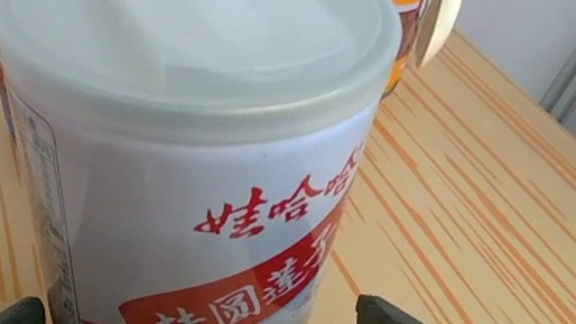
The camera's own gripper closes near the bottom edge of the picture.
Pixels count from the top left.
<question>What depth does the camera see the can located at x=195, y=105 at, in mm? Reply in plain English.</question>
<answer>The depth is 78 millimetres.</answer>
